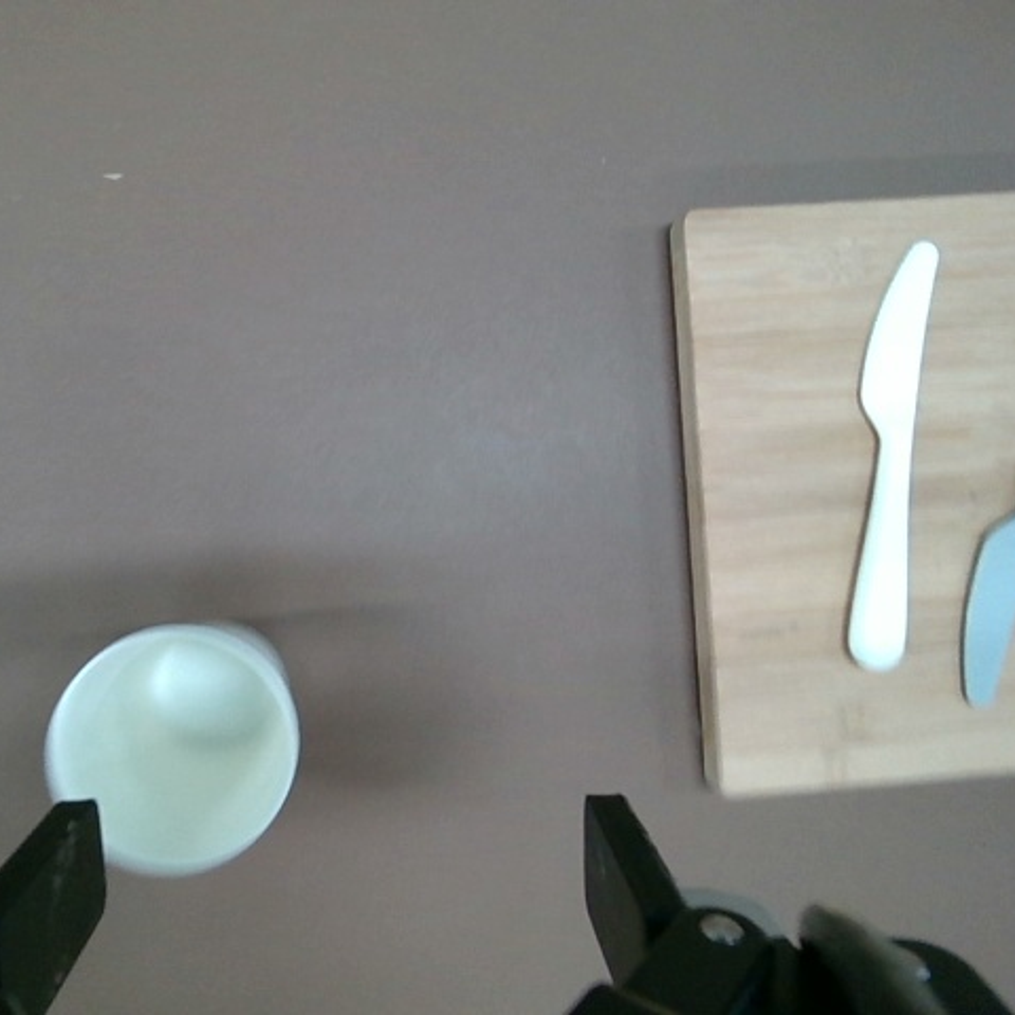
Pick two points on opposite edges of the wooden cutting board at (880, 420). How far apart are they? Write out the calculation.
Actual size ≈ 23.9 cm
Edge pixels: (868, 201), (900, 781)
Apparent size = √((900 - 868)² + (781 - 201)²) = 581 px
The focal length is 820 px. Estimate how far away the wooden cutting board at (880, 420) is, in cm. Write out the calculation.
Depth = focal length · actual size / apparent size = 820 · 23.9 / 581 = 33.7 cm
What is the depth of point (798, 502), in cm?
33.0
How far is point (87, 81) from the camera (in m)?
0.33
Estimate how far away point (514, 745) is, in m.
0.34
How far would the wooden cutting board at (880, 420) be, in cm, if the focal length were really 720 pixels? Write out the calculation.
Depth = focal length · actual size / apparent size = 720 · 23.9 / 581 = 29.6 cm
